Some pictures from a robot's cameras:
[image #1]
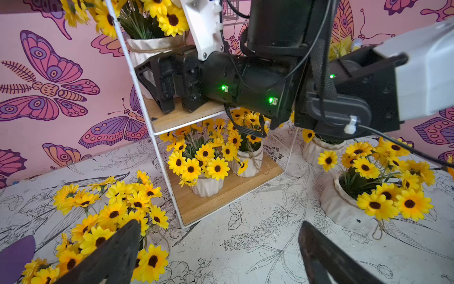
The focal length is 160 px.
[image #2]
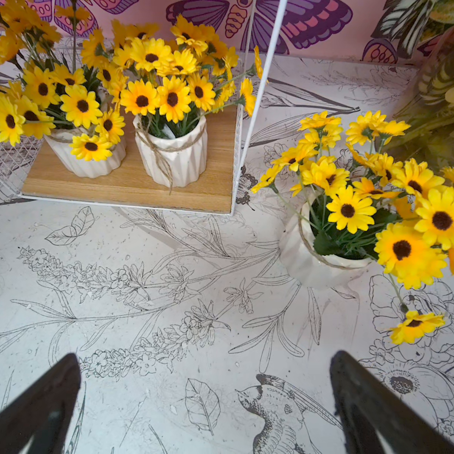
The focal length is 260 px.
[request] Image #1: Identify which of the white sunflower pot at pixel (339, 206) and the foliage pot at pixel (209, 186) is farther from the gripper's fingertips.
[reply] the white sunflower pot
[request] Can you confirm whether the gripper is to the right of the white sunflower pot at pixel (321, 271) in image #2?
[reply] no
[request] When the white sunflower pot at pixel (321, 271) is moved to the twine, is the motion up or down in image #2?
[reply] up
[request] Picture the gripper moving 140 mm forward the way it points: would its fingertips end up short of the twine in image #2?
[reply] yes
